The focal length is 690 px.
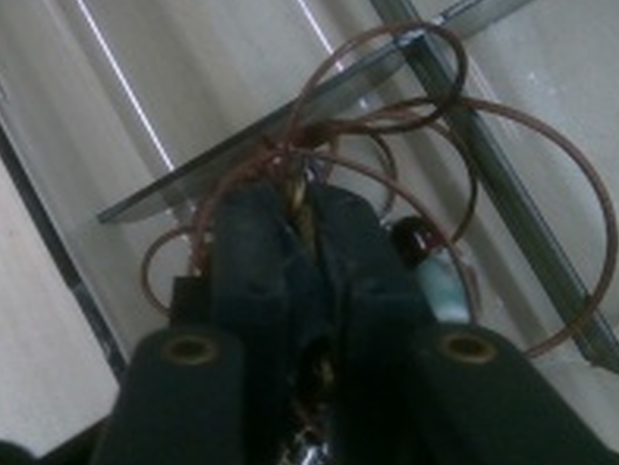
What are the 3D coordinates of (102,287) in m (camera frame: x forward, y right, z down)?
(0.135, -0.042, 0.011)

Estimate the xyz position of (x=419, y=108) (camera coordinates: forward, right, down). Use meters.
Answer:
(0.131, 0.020, -0.024)

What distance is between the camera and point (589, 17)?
0.130m

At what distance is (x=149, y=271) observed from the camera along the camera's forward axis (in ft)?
0.440

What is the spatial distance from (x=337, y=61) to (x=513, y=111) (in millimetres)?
34

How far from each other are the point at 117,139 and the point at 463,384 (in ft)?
0.297

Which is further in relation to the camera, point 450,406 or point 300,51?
point 300,51

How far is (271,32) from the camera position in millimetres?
133

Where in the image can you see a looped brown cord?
(413, 108)

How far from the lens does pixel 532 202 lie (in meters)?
0.132

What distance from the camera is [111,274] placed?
0.443ft

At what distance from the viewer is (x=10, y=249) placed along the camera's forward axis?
0.135m

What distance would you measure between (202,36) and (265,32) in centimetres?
1.3

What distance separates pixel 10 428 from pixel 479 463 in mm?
110

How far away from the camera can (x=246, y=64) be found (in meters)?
0.133

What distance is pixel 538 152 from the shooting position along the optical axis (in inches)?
5.17
